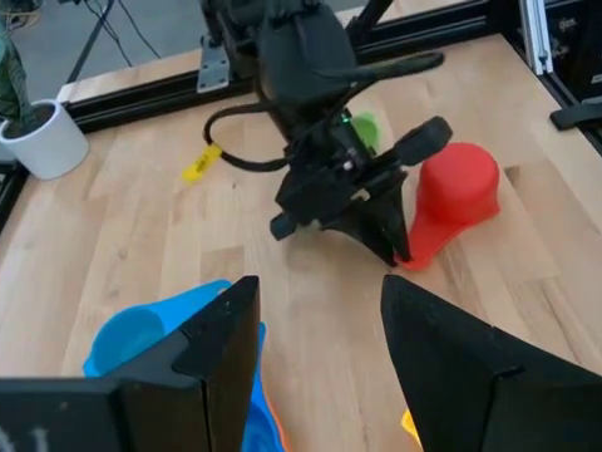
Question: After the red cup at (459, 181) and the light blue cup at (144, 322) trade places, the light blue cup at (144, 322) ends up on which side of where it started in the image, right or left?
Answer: right

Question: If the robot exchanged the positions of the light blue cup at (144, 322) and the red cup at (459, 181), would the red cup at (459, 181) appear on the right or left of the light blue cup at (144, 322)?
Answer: left

